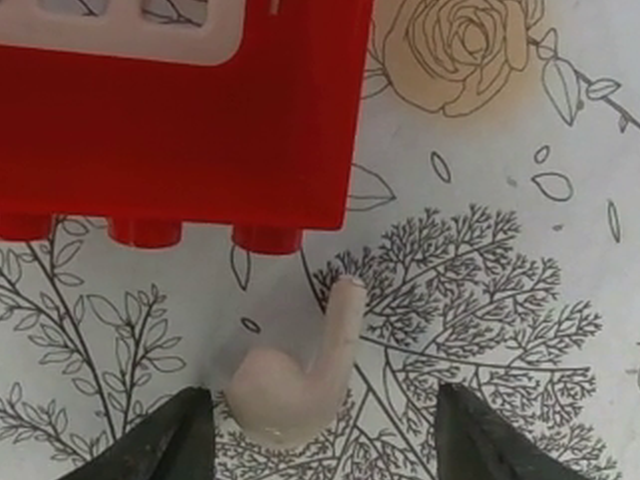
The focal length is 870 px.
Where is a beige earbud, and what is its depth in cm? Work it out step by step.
Pixel: (280, 399)
Endpoints: (242, 428), (362, 329)
Apparent size = √((362 − 242)² + (428 − 329)²) = 156 px
True size ≈ 2.8 cm
Distance = focal length × true size ÷ apparent size = 870 × 2.8 ÷ 156 = 15.6 cm
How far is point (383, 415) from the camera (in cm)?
16.2
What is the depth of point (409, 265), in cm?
15.2
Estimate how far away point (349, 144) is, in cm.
10.6
